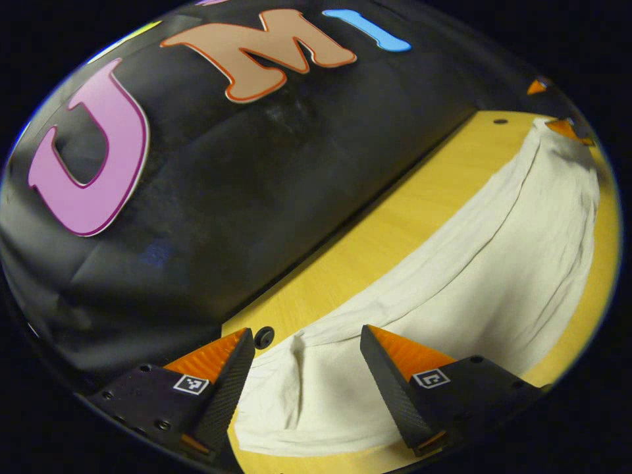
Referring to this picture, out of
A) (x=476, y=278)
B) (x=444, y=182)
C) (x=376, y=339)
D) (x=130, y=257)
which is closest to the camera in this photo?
(x=376, y=339)

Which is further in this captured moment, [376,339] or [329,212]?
[329,212]

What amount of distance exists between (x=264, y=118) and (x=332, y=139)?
0.424 feet

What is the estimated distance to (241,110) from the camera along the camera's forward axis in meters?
0.264

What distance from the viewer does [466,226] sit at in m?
0.240

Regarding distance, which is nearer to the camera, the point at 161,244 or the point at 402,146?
the point at 161,244

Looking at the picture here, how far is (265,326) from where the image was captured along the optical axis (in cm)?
34.7

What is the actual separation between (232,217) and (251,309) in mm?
237

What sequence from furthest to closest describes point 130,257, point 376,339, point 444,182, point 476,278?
1. point 444,182
2. point 130,257
3. point 476,278
4. point 376,339

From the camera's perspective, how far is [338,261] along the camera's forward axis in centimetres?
38.1

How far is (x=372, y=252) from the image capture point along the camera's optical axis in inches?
13.50

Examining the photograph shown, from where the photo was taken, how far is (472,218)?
24.2cm

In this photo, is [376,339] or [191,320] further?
[191,320]

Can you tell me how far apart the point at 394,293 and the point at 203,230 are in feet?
1.025

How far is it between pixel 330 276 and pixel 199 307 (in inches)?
11.54

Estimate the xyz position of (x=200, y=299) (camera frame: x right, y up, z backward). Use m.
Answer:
(-0.241, -0.149, -0.376)

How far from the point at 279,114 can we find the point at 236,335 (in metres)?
0.354

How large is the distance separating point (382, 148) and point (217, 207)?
1.137ft

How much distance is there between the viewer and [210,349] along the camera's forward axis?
0.099m

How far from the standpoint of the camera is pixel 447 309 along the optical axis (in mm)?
176

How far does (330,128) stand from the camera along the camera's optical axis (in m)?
0.337

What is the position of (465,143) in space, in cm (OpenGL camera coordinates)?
(39.7, 28.0, -39.7)

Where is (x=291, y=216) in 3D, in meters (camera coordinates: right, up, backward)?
(-0.045, 0.042, -0.383)
